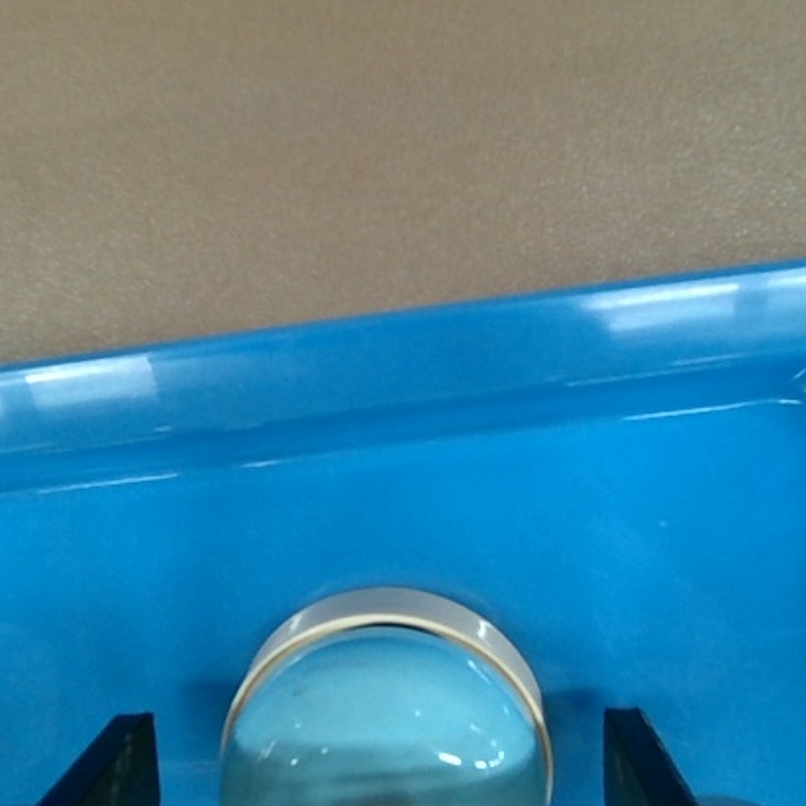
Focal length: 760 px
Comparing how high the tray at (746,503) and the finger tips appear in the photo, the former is higher.
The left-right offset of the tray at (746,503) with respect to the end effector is 7 cm right.
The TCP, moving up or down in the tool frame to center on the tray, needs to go 5 cm up.
